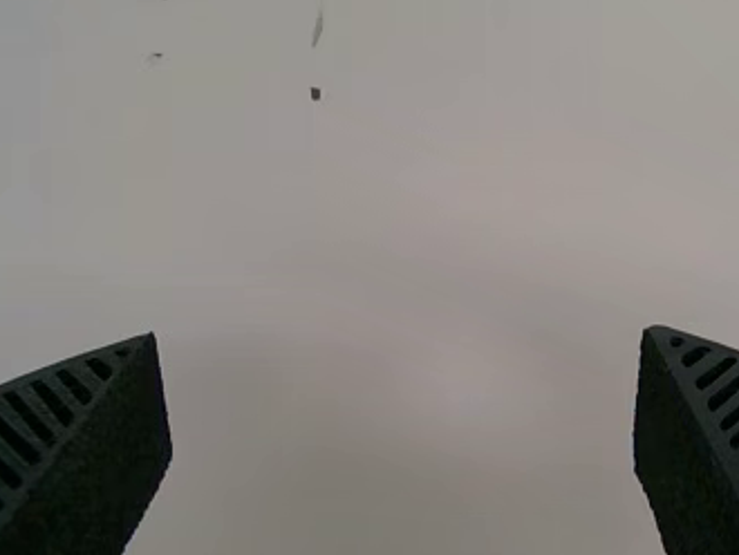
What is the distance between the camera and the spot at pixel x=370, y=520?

The spot at pixel x=370, y=520 sits about 9.9 inches away.

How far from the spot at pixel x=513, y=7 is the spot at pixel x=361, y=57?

Somewhere around 3.2 inches.

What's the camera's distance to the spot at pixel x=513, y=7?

15.5 inches or so.

